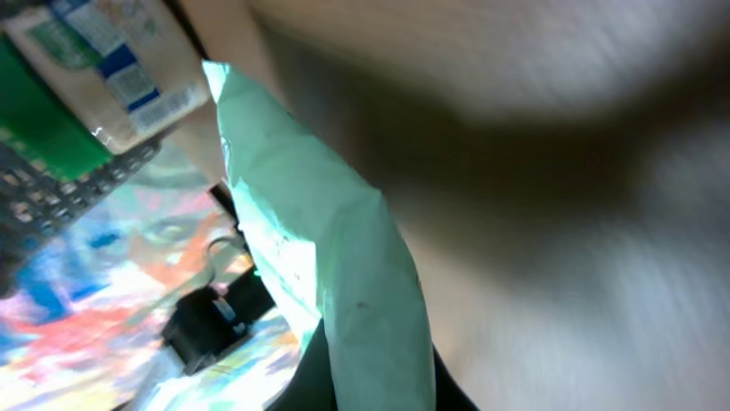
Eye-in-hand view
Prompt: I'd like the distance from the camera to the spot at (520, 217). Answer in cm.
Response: About 8 cm

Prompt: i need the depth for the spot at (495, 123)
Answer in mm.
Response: About 65 mm

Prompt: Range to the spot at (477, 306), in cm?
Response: About 12 cm

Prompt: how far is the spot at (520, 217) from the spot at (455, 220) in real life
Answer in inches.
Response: About 1 in

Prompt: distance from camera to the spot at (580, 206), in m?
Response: About 0.06 m

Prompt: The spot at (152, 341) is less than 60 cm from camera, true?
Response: No

